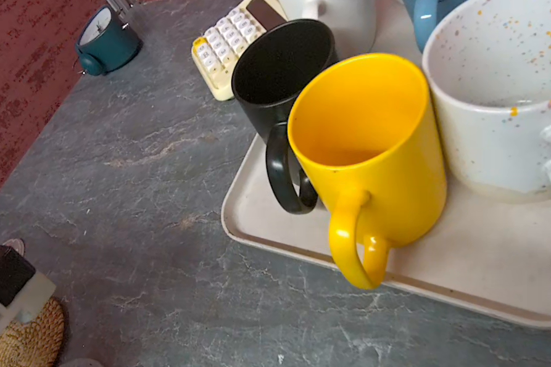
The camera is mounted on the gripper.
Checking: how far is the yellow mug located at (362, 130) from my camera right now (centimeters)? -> 28.8
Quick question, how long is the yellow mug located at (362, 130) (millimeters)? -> 116
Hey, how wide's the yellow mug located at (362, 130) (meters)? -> 0.073
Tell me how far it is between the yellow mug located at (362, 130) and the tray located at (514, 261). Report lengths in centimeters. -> 12.0
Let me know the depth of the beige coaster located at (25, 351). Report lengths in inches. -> 16.0
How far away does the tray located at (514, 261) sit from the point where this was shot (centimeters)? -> 24.9
